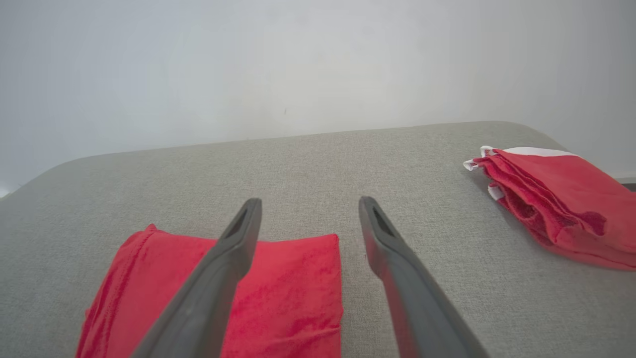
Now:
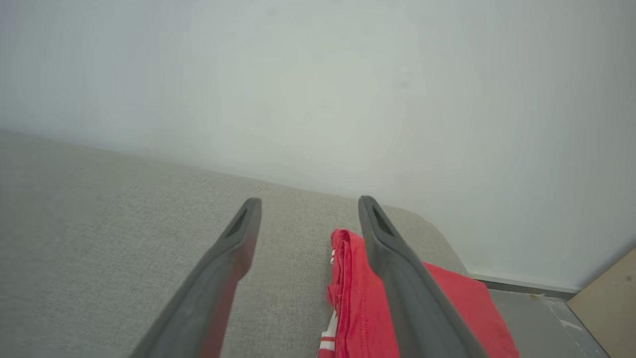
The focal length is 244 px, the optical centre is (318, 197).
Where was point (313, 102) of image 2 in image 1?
[373, 43]
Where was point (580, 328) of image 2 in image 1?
out of view
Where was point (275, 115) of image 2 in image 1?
[340, 69]
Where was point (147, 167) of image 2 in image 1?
[256, 142]
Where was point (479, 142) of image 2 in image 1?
[561, 28]
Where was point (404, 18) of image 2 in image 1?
out of view
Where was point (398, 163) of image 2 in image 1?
[473, 78]
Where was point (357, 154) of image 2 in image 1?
[427, 82]
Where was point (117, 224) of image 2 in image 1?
[261, 178]
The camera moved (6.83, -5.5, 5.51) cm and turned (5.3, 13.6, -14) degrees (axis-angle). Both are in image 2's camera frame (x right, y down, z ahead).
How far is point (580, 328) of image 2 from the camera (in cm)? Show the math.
Match in image 1: out of view, so can't triangulate
Estimated depth ≈ 71.4 cm
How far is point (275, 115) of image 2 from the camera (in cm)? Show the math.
Match in image 1: (340, 69)
Lens distortion: small
Corrected for the turn = (340, 69) rotated by (-5.3, -13.6, 14) degrees = (309, 99)
Disparity in x = 309 − 275 = 34 px
Pixels from centre = 309 − 318 = -9 px
Depth = (focal length × move right − pixels from centre × move ahead) / disparity = (244 × 6.83 − (-9) × 5.51) / 34 = (1666.52 − (-49.59)) / 34 = 1716.11 / 34 = 50.5 cm
